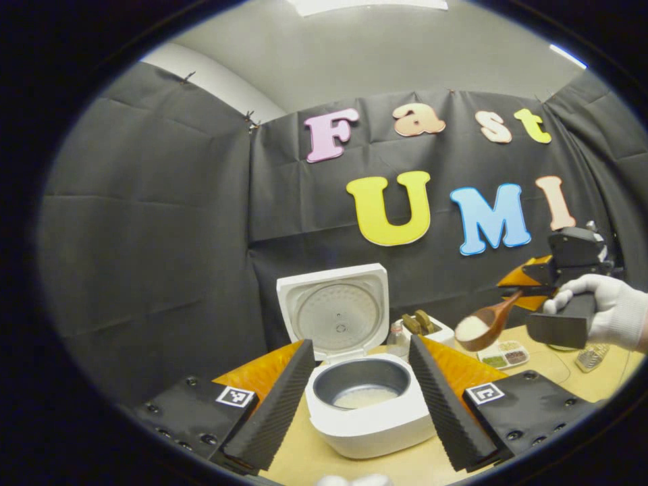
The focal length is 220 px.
**Do you think the surface at [244, 327] or the surface at [264, 290] is closer to the camera?**
The surface at [244, 327].

**what depth is the surface at [268, 262] at
No need to be exact.**
103 centimetres.

**Please compute the straight-line distance between the surface at [244, 327] and the surface at [538, 204]. No need to be exact.**
152 centimetres.

**the surface at [375, 218] vs the surface at [278, 181], which is further away**
The surface at [278, 181].

**Depth to the surface at [538, 204], please. No need to be exact.**
61 centimetres.

